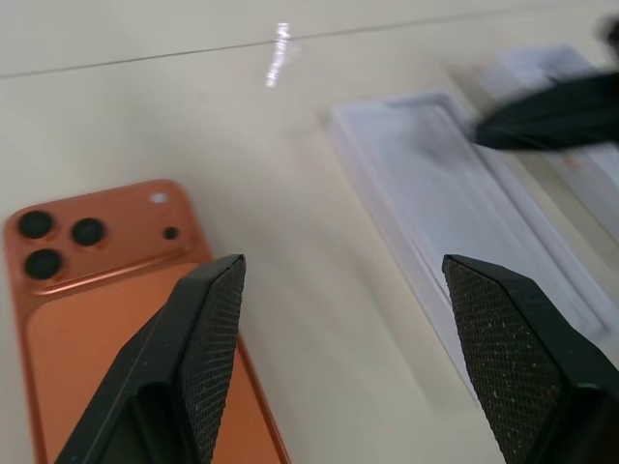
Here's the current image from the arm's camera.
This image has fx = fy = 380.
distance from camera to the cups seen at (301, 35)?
The camera can't see the cups from here.
So how far away from us is the spot at (468, 360) in this picture?
Approx. 8.8 cm.
Where in the image can you see any box?
(454, 193)
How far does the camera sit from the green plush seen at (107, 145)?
This photo doesn't show any green plush.
